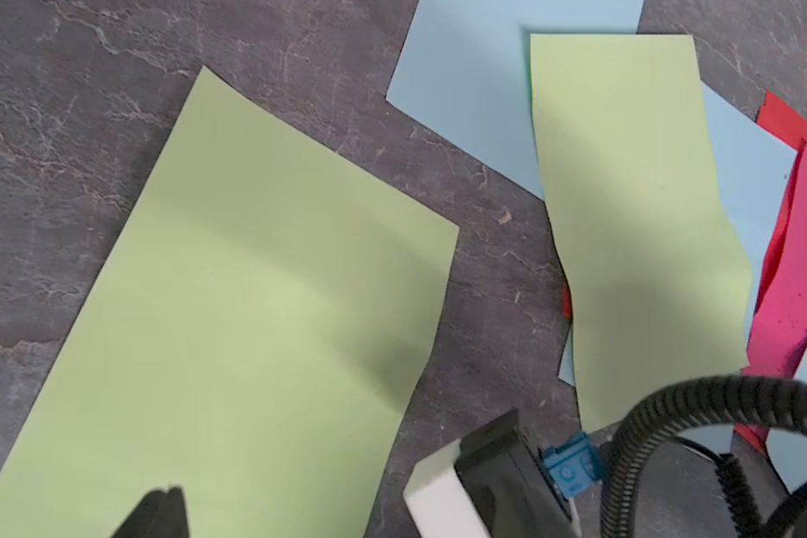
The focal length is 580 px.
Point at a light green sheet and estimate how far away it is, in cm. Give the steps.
Position in the image: (241, 361)
Endpoints: (62, 347), (372, 501)
Size in pixels = sqrt((372 - 62)^2 + (501 - 347)^2) = 346 px
True size: about 14.3 cm
Distance from the camera = focal length * true size / size in pixels = 580 * 14.3 / 346 = 24.0 cm
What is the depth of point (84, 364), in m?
0.212
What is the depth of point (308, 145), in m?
0.261
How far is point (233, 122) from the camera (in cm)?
24.7
